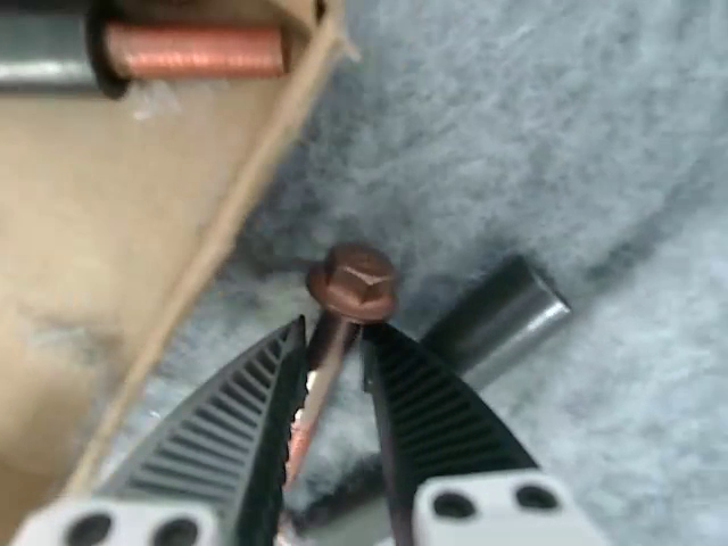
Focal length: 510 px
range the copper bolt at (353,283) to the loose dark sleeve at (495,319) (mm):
36
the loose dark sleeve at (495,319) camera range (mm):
122
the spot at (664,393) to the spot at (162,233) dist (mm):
139
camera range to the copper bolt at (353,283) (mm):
113
